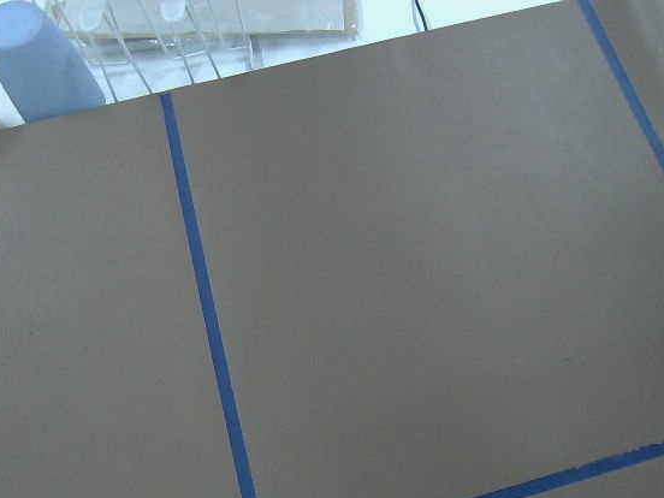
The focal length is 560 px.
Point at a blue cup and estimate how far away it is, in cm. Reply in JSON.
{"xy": [33, 65], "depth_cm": 46.9}
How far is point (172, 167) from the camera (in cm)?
48.1
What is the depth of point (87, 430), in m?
0.417
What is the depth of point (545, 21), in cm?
52.2
